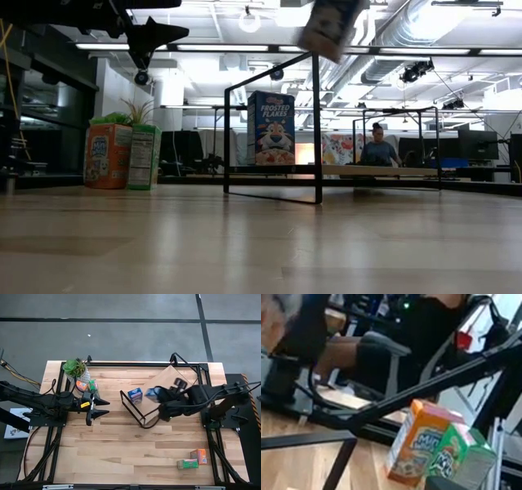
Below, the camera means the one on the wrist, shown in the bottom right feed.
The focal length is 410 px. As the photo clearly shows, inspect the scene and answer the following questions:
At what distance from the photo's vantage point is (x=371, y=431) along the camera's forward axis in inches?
28.73

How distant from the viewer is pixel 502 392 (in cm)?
72.9

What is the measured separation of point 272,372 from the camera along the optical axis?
2.252 ft

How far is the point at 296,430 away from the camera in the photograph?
2.134 feet

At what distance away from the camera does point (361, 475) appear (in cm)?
60.6

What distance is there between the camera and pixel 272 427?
632mm

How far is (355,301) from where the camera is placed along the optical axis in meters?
1.938

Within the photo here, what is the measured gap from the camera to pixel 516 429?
4462 millimetres
